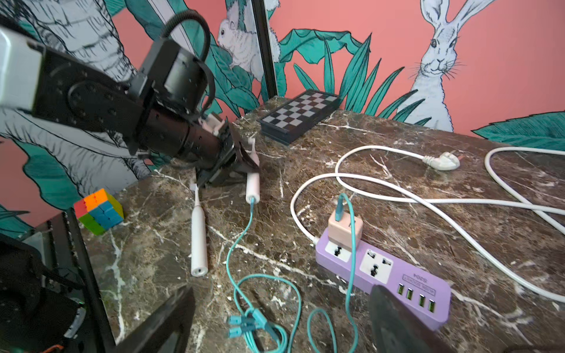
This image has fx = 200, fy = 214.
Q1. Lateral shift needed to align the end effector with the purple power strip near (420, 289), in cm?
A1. 16.5cm to the right

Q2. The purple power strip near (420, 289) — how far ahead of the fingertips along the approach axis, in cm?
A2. 9.4cm

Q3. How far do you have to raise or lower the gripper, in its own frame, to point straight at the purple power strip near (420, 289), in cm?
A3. 12.2cm down

